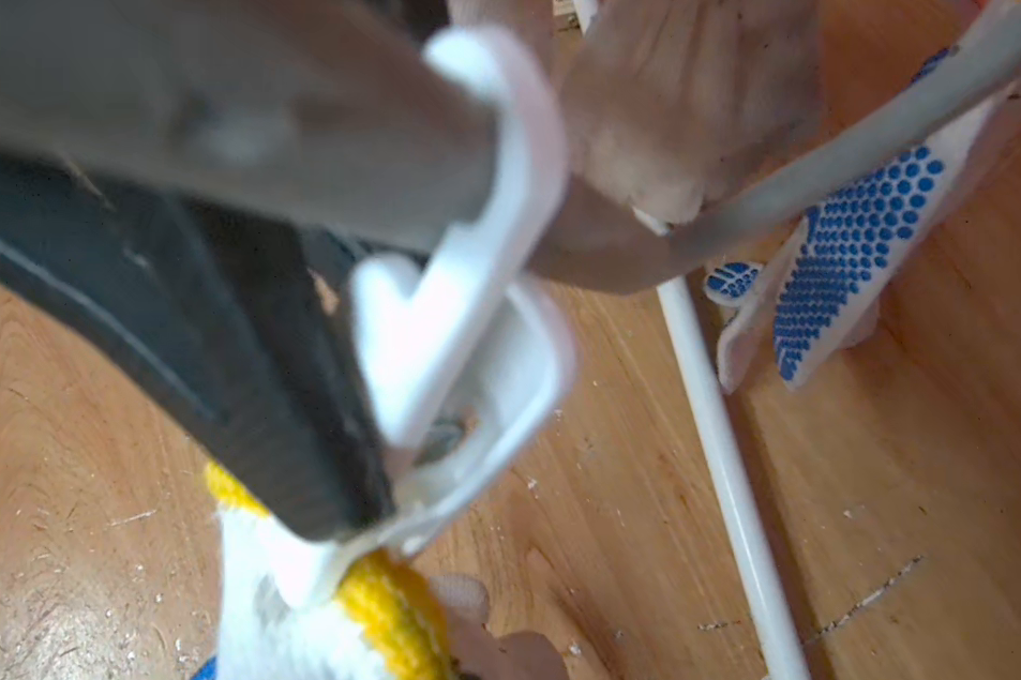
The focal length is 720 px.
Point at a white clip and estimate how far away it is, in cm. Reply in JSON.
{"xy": [464, 347], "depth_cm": 6.6}
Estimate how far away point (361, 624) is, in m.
0.088
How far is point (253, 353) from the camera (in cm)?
6.3
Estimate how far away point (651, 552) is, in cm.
30.3
